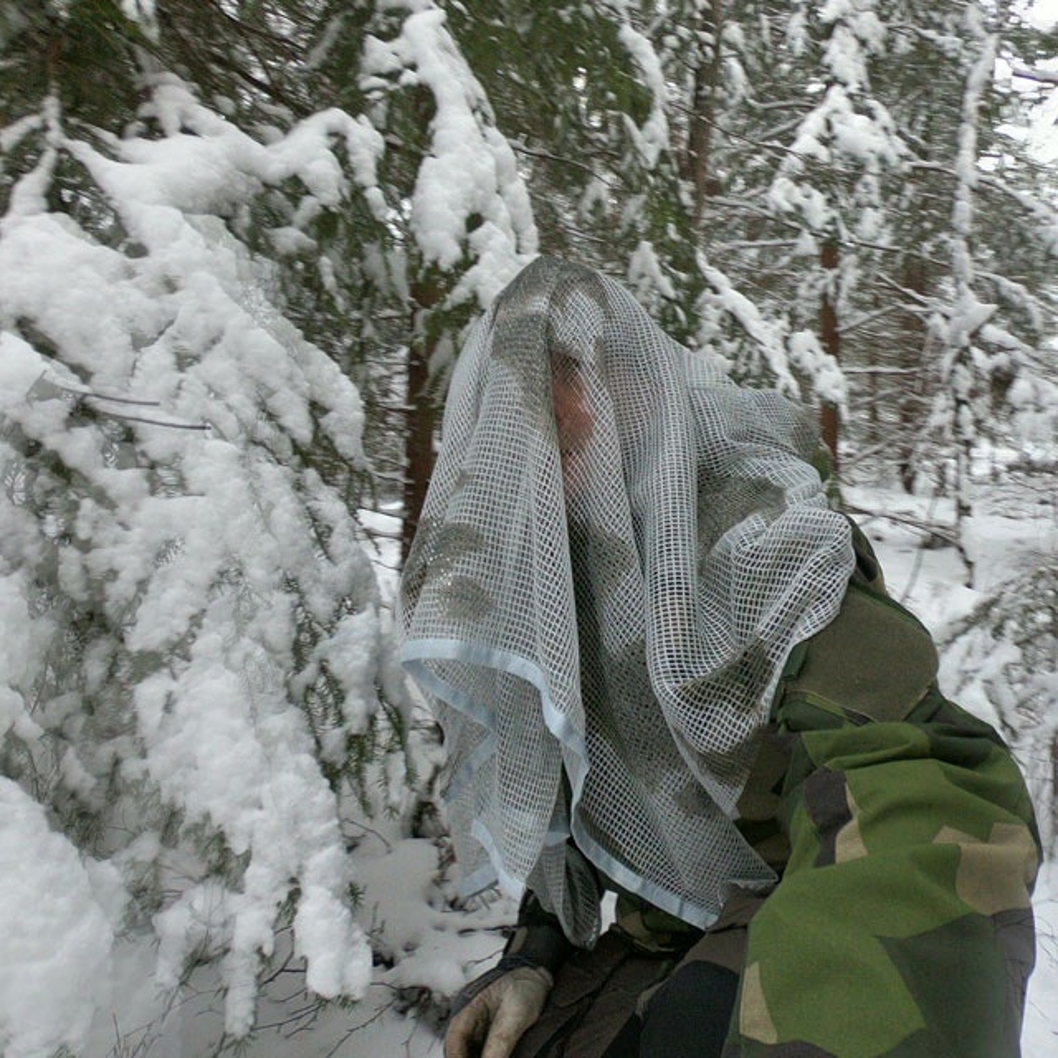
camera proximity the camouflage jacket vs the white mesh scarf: The camouflage jacket.
